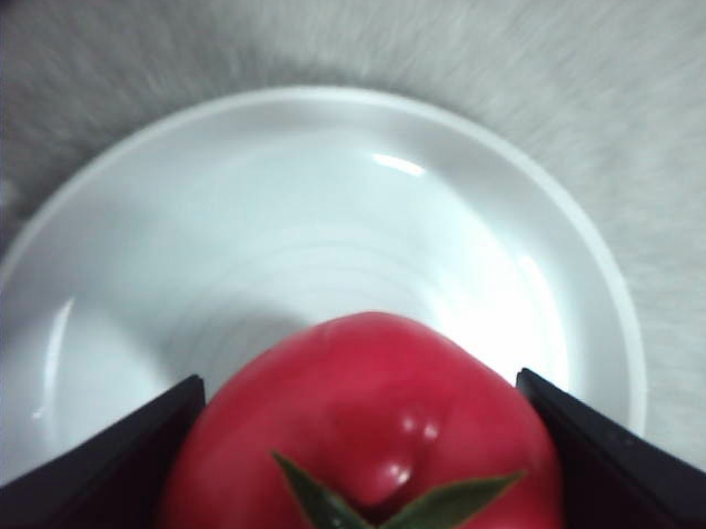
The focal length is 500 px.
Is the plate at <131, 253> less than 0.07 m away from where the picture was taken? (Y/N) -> N.
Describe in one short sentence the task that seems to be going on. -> The gripper seems to be picking up a tomato from a plate or placing it there.
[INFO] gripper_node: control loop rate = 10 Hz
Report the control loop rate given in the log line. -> 10 Hz
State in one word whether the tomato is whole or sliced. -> Whole
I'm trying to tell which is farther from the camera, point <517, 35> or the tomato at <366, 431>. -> point <517, 35>
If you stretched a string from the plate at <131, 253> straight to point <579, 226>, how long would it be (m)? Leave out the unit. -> 0.125
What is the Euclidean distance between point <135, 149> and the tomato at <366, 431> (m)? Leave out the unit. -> 0.094
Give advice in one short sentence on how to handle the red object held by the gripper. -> Grip it gently so that it doesn't get squashed or bruised.
